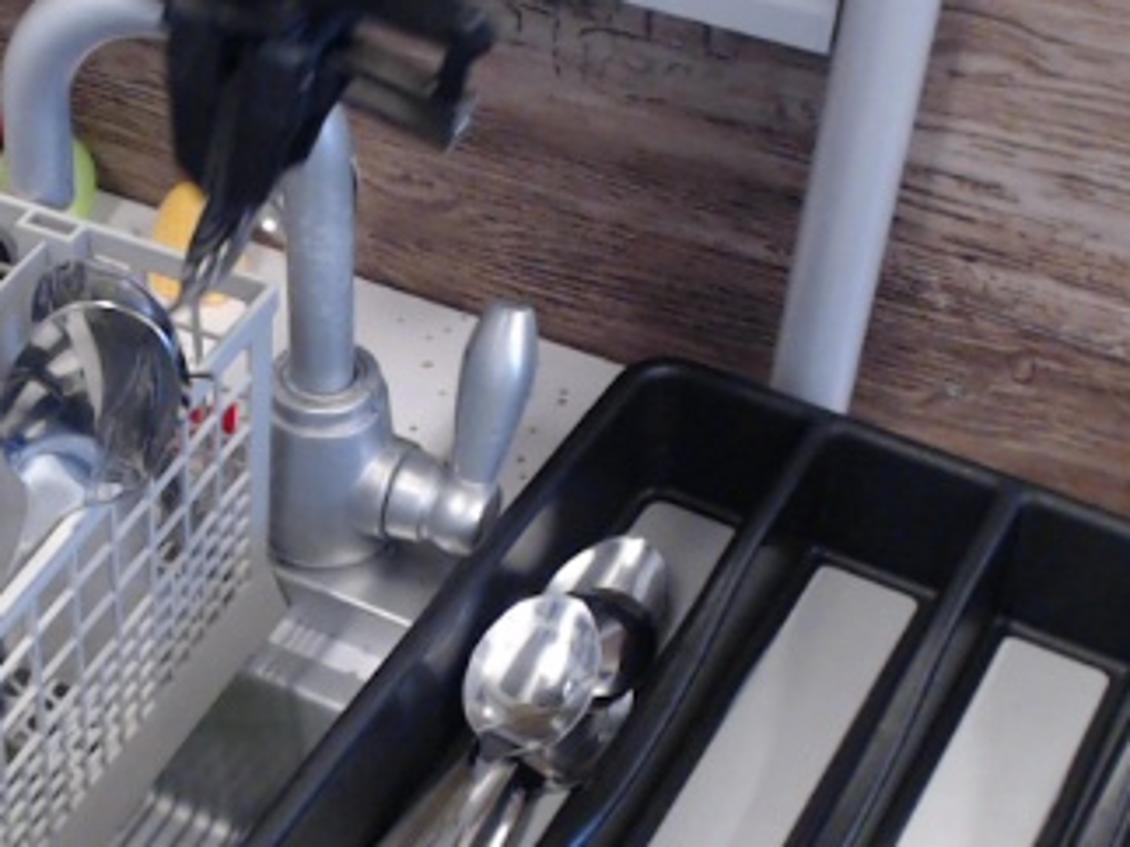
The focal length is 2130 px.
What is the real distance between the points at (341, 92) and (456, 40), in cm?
3.5
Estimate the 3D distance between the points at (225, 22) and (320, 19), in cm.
2.3
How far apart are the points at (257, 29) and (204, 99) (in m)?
0.021
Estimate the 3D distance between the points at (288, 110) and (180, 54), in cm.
2.8
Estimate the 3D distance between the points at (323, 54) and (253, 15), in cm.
2.1
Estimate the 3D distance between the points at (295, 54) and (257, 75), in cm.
1.2
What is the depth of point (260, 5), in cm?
46.9
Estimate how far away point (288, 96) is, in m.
0.465
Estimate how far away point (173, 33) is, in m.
0.469
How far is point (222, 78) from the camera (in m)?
0.484
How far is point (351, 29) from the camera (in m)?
0.467
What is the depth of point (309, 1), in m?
0.461
